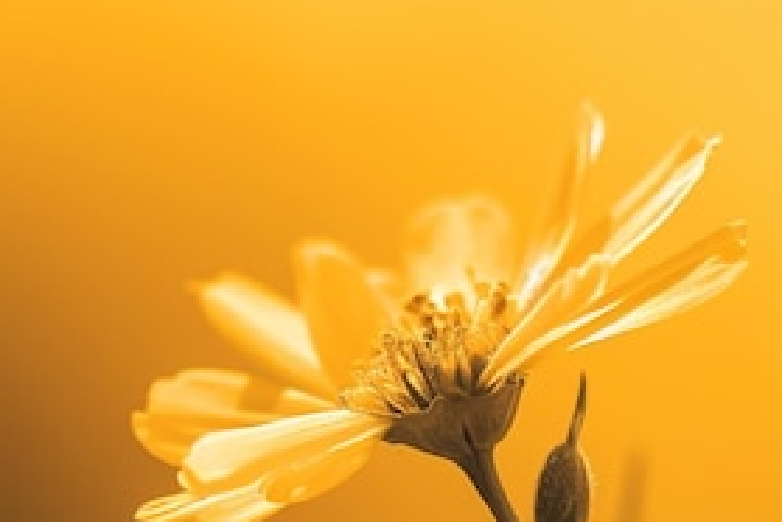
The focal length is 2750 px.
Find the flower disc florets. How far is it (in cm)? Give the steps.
Pixel: (433, 352)
Opposite edges: (348, 408), (511, 296)
Span in the image = √((511 - 348)² + (408 - 296)²) = 198 px
Physical span ≈ 1.2 cm
Distance from the camera = focal length × physical span / span in the image = 2750 × 1.2 / 198 = 16.7 cm
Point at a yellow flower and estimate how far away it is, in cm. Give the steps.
Pixel: (413, 338)
Opposite edges: (138, 512), (704, 164)
Span in the image = √((704 - 138)² + (512 - 164)²) = 664 px
Physical span ≈ 4.2 cm
Distance from the camera = focal length × physical span / span in the image = 2750 × 4.2 / 664 = 17.4 cm
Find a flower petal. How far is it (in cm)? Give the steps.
Pixel: (657, 293)
Opposite edges: (522, 363), (744, 245)
Span in the image = √((744 - 522)² + (363 - 245)²) = 251 px
Physical span ≈ 1.4 cm
Distance from the camera = focal length × physical span / span in the image = 2750 × 1.4 / 251 = 15.3 cm
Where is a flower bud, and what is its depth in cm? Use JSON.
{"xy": [564, 495], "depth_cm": 15.7}
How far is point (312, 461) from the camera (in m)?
0.16
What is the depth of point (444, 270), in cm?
20.8
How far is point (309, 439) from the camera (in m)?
0.16
